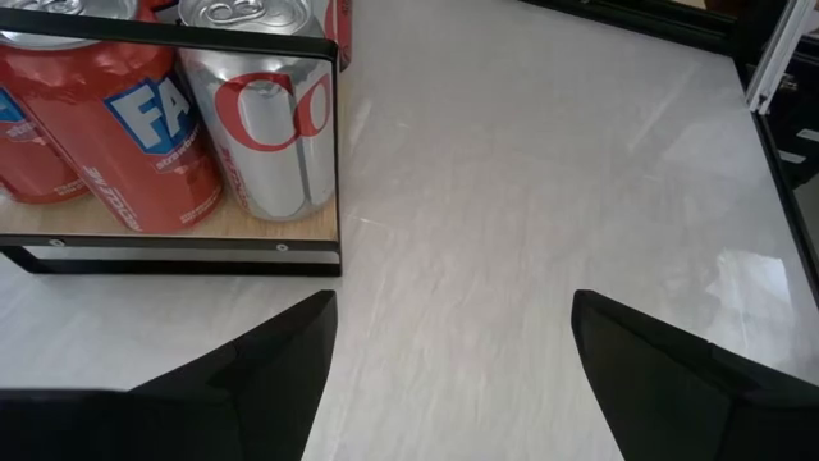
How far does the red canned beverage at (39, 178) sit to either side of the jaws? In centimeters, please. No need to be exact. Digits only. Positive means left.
21
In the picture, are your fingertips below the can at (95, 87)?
yes
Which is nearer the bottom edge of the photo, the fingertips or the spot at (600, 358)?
the spot at (600, 358)
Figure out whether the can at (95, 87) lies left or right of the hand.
left
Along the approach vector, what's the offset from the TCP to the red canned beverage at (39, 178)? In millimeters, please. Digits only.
121
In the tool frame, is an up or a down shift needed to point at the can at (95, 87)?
up
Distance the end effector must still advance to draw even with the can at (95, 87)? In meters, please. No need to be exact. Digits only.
0.07
